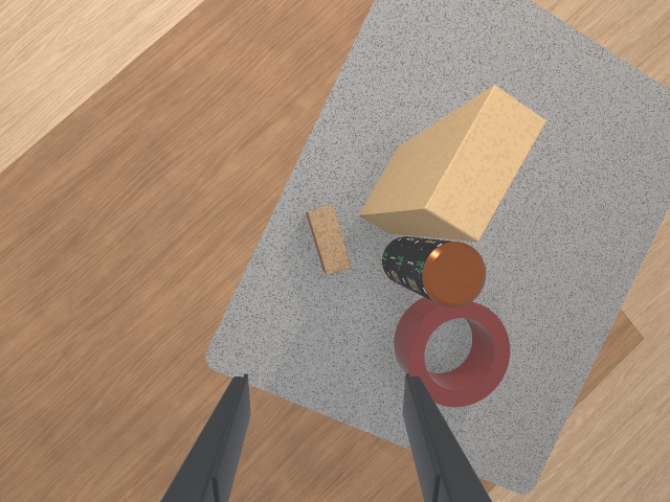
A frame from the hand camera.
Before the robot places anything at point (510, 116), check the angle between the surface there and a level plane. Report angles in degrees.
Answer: 0 deg
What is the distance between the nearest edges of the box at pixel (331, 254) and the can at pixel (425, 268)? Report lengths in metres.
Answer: 0.039 m
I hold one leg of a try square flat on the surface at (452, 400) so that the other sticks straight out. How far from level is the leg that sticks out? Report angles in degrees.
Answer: 90 deg
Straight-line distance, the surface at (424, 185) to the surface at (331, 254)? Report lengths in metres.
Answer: 0.159 m
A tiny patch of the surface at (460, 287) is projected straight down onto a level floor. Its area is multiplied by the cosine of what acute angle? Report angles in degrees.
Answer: 0 deg
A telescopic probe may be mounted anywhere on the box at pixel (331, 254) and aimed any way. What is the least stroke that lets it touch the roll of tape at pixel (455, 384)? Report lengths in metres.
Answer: 0.086 m
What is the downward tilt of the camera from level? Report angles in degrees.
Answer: 81 deg
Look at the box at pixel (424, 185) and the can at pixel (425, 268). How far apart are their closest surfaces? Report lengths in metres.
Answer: 0.008 m
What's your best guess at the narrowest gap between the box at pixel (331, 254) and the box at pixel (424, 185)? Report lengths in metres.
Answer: 0.028 m
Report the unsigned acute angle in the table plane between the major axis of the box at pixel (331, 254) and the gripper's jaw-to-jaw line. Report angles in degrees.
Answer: 73 deg
